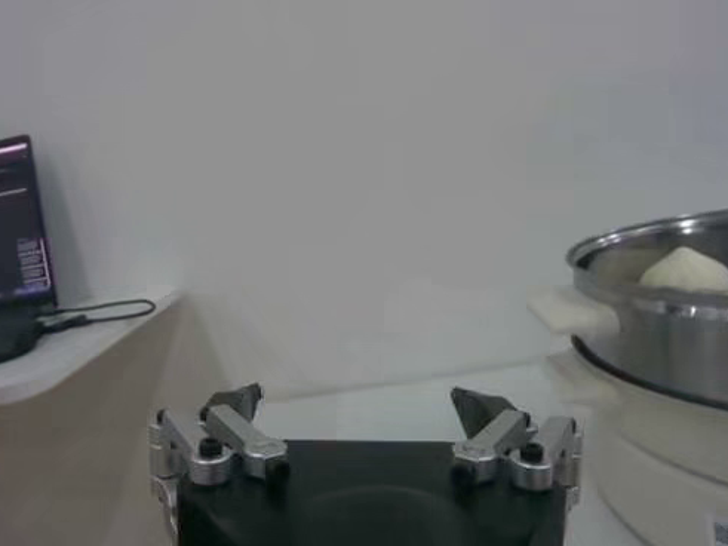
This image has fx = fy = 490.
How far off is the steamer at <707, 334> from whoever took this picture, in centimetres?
Roughly 29.9 centimetres from the viewpoint.
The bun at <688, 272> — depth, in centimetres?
It's roughly 45.8 centimetres from the lens.
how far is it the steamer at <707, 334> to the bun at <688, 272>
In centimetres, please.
The distance is about 18.7 centimetres.
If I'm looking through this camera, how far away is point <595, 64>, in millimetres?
The depth is 655 millimetres.
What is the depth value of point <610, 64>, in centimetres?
65.5 centimetres, roughly.
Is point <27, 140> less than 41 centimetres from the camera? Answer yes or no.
No.
